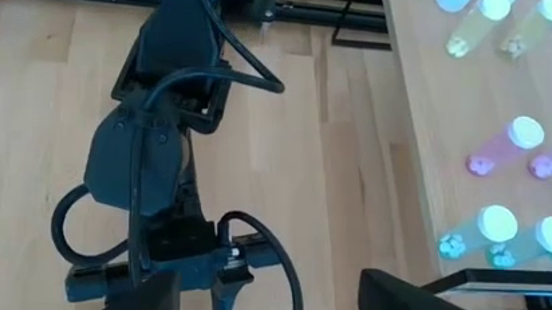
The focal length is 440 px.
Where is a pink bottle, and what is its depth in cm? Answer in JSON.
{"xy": [521, 136], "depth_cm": 34.6}
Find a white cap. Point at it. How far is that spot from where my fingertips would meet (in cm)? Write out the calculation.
Where the fingertips would meet: at (266, 291), depth ≈ 10.9 cm
White cap: at (497, 220), depth ≈ 31.4 cm
Ahead = object depth - fingertip depth = 31.4 - 10.9 = 20.5 cm
Right of the fingertips ≈ 18.9 cm
Down from the fingertips ≈ -1.6 cm
Total distance = √(ahead² + right² + down²) = √(20.5² + 18.9² + (-1.6)²) = 27.9 cm
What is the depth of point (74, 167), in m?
0.507
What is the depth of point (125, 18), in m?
0.596
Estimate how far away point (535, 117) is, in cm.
43.6
